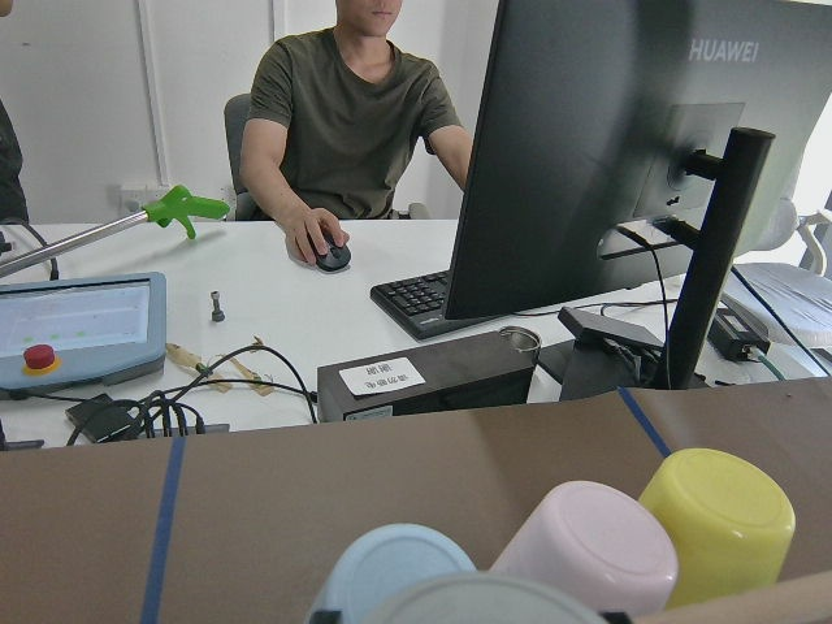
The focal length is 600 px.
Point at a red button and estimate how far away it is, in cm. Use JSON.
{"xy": [39, 356], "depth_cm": 64.2}
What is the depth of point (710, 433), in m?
0.541
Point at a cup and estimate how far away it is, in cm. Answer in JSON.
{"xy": [726, 516], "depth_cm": 24.9}
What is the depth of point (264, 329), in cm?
80.9
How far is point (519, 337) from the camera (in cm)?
76.7
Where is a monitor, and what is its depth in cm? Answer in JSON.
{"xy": [605, 91], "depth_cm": 53.4}
